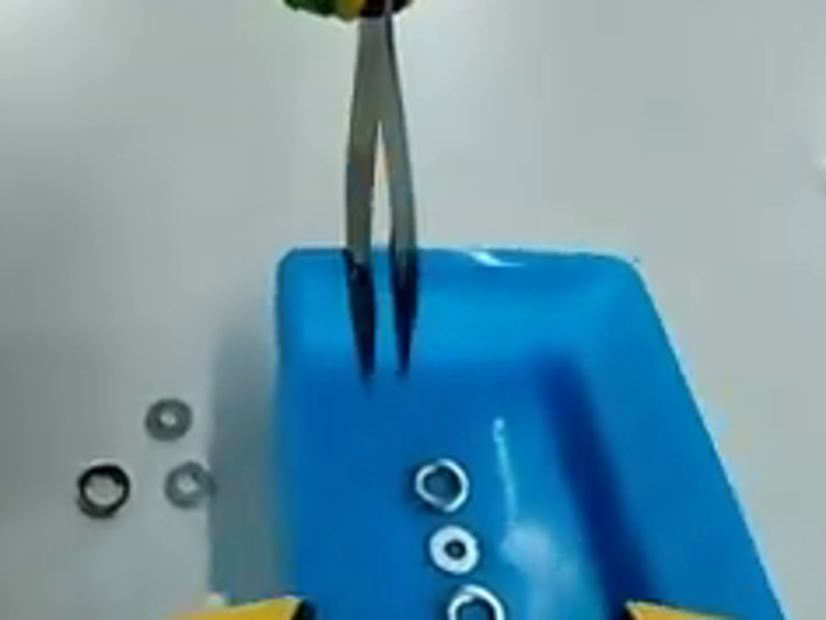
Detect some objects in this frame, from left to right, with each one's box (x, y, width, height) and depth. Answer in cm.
- metal ring: [77, 462, 56, 56], 20.9 cm
- metal ring: [164, 462, 50, 46], 21.8 cm
- metal ring: [413, 459, 56, 56], 23.6 cm
- metal ring: [427, 525, 53, 53], 22.0 cm

